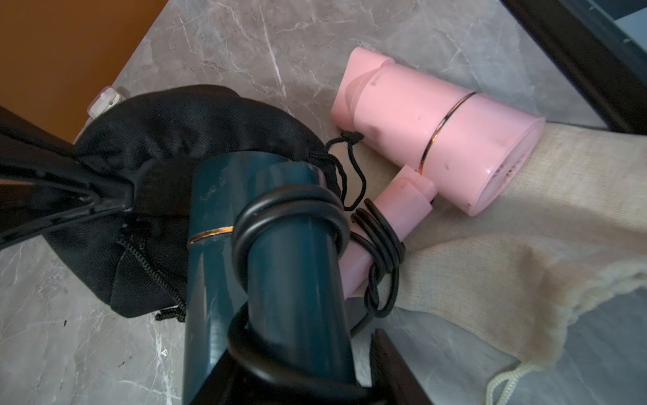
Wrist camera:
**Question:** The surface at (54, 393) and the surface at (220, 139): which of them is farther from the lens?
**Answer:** surface at (54, 393)

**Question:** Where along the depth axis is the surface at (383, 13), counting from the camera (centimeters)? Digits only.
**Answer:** 31.3

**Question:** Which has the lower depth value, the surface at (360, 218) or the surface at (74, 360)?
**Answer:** surface at (360, 218)

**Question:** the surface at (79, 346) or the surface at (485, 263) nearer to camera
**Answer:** surface at (485, 263)

